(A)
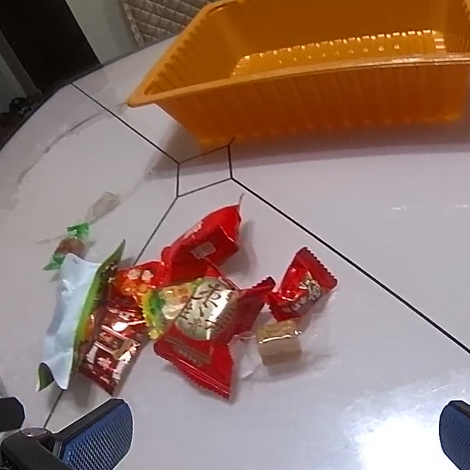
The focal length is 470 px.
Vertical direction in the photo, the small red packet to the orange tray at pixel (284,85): up.
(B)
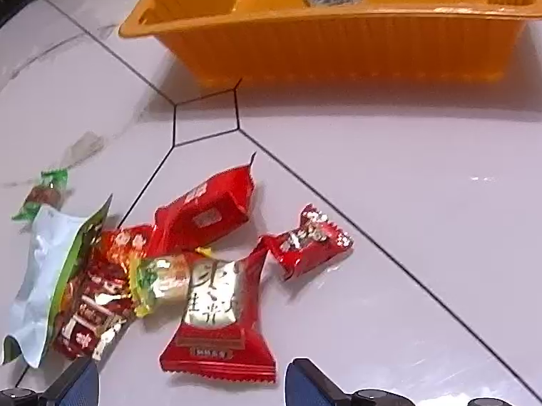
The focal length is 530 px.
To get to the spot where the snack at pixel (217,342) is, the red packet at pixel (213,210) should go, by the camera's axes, 0 centimeters right, 6 centimeters down and 4 centimeters back.
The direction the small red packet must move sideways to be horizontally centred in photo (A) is left.
